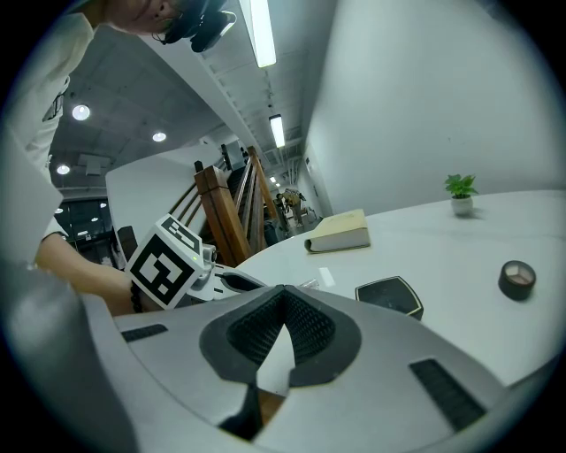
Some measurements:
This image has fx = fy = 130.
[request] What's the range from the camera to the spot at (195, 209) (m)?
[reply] 2.550 metres.
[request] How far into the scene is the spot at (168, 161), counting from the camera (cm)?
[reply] 206.9 centimetres.
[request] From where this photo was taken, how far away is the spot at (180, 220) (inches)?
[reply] 80.6 inches.
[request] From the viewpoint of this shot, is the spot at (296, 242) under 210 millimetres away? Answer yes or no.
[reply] No.
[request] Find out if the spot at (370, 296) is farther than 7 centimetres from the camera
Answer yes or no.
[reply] Yes.
